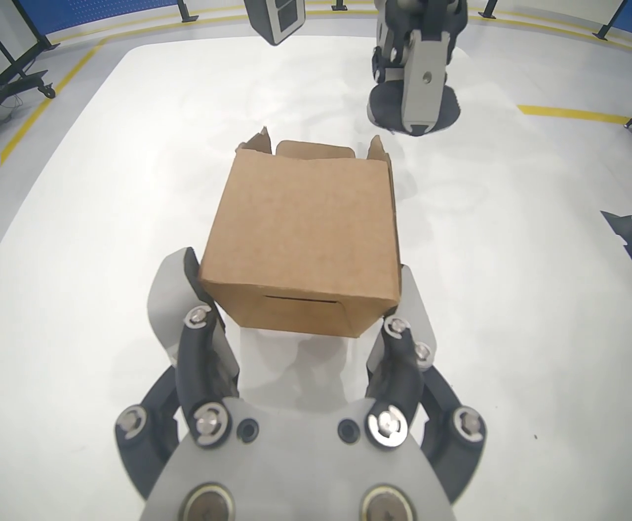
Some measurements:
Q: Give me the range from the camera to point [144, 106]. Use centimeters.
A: 28.9 centimeters
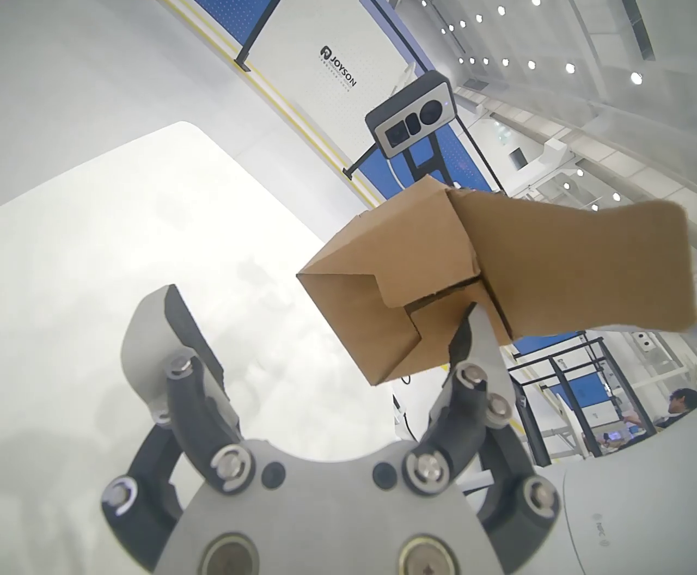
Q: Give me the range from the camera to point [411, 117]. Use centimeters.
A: 20.2 centimeters
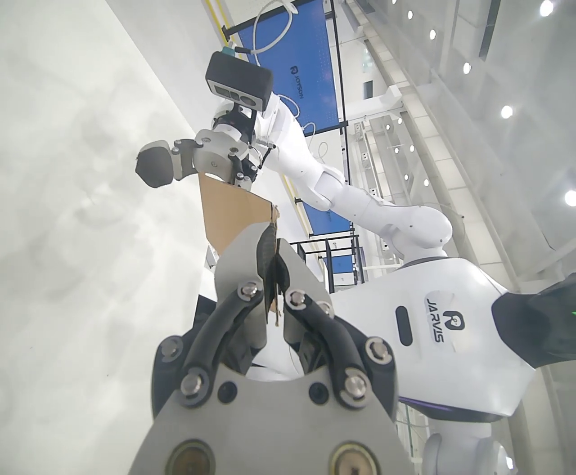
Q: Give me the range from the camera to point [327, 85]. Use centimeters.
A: 261.0 centimeters
